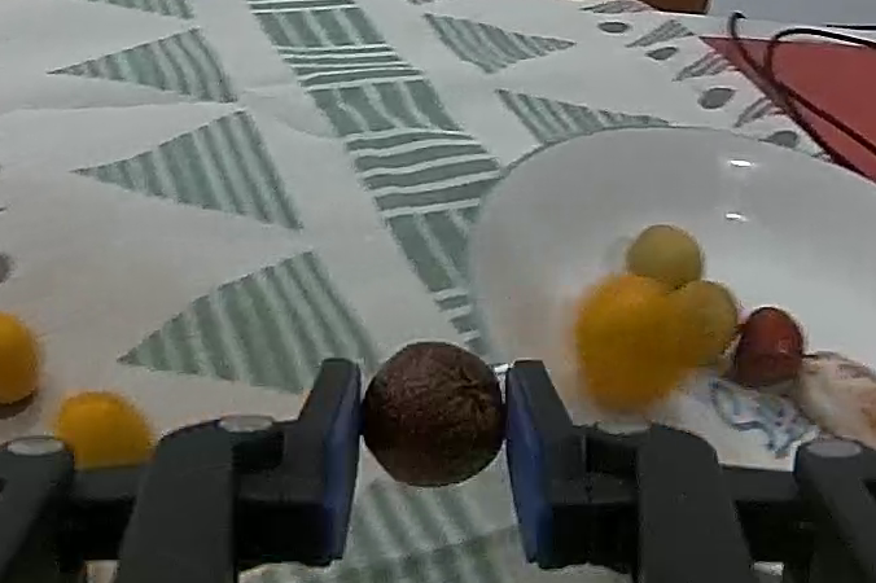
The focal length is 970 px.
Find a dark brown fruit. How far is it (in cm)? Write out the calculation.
Pixel: (430, 410)
Endpoints: (433, 342), (433, 486)
Apparent size = 486 - 342 = 144 px
Physical size ≈ 2.1 cm
Distance = focal length * physical size / apparent size = 970 * 2.1 / 144 = 14.1 cm
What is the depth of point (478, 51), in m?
0.470
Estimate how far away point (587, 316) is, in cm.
25.9
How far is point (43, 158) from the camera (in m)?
0.322
